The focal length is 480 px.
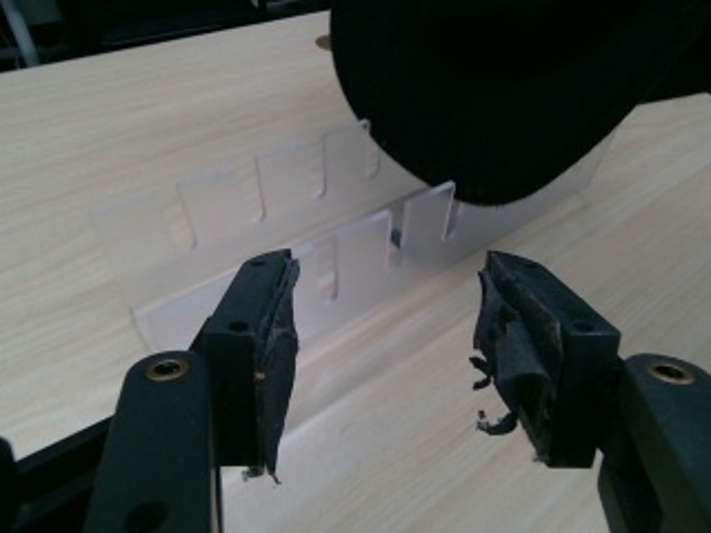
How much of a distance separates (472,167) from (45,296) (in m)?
0.22

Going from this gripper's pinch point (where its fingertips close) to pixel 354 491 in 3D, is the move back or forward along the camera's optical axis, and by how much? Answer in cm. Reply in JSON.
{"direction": "forward", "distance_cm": 7.9}

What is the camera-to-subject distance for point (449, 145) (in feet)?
0.75

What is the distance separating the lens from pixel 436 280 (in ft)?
0.90

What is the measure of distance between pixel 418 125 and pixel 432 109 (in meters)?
0.01

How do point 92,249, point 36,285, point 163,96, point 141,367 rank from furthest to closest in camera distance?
1. point 163,96
2. point 92,249
3. point 36,285
4. point 141,367

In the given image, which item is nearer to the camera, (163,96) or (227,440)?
(227,440)

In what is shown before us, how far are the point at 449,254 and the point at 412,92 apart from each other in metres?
0.09

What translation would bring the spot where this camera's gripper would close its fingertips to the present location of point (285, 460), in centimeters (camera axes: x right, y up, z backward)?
(-3.7, -7.3, -8.5)

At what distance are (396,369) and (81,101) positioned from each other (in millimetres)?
334

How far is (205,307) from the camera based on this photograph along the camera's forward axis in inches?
6.88

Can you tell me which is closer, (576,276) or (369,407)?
(369,407)

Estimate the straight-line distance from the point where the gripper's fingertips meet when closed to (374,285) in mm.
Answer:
124

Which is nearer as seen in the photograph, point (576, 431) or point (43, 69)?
point (576, 431)

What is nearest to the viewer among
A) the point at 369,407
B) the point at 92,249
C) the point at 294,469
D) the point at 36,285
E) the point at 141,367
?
the point at 141,367

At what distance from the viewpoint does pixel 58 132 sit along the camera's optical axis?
0.35 meters

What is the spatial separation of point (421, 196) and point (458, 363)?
0.09 m

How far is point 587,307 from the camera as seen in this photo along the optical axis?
81 mm

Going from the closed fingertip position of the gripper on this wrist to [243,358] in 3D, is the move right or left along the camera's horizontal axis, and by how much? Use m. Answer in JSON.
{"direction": "left", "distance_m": 0.025}

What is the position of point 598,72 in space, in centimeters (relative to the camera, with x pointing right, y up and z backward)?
(8.7, 7.0, -17.3)

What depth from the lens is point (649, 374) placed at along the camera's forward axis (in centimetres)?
6.9

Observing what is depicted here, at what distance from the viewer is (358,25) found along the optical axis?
237 millimetres

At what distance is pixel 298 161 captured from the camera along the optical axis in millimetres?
242

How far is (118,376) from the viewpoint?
0.22 m

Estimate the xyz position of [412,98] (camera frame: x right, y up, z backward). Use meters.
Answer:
(0.028, 0.082, -0.236)

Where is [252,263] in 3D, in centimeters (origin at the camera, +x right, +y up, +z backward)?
(-2.2, 0.1, -10.2)

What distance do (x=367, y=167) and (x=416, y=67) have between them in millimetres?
63
